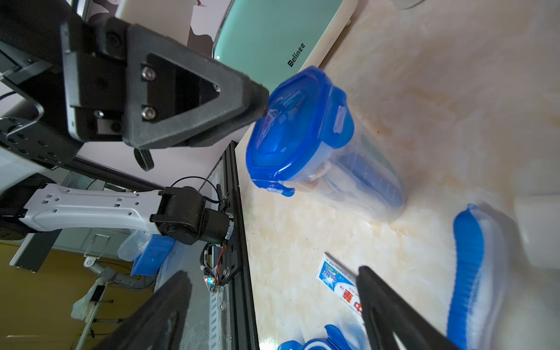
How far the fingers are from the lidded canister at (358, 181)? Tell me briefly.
The separation between the fingertips and the lidded canister at (358, 181) measures 3.7 in.
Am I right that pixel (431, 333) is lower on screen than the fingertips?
Yes.
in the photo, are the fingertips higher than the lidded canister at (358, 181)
No.
